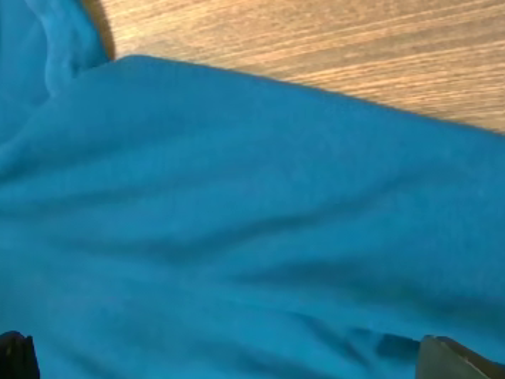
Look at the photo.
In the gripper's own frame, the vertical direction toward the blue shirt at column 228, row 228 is down.
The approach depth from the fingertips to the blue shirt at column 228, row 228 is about 195 mm.
